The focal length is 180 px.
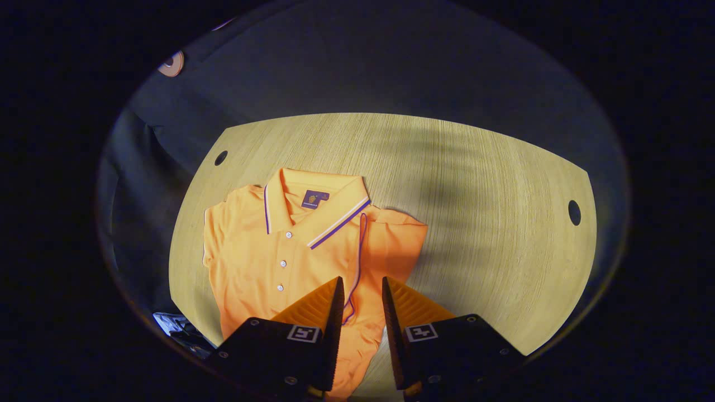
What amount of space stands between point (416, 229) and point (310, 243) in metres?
0.134

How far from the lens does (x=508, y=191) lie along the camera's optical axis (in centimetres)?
19.7

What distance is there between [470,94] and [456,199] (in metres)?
0.181

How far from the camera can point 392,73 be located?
18.2 cm

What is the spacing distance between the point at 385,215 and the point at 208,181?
44.9cm

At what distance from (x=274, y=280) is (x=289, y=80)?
14.40 inches

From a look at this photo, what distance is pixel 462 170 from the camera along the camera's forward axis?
225 mm

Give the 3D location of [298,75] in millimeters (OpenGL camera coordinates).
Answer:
(-101, 245, -209)

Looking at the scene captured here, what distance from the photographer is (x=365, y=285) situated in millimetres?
189

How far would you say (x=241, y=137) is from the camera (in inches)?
14.78

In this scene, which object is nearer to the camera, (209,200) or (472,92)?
(472,92)

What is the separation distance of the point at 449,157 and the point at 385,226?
15.4 cm

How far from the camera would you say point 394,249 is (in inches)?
7.90

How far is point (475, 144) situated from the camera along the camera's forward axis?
234 millimetres

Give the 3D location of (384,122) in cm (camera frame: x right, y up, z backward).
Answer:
(4.4, 16.7, -28.4)

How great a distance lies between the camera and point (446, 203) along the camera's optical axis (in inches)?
8.43

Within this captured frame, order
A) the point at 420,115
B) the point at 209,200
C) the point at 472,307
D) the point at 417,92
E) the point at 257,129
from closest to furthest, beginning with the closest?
1. the point at 472,307
2. the point at 417,92
3. the point at 420,115
4. the point at 209,200
5. the point at 257,129

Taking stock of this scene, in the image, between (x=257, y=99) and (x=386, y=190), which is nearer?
(x=386, y=190)

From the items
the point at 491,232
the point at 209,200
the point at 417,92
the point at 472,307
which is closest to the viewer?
the point at 472,307

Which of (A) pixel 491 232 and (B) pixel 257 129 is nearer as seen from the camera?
(A) pixel 491 232

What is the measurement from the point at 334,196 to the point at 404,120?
198 mm

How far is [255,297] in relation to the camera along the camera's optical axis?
201mm

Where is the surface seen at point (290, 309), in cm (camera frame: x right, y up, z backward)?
(-4.1, -7.1, -8.5)
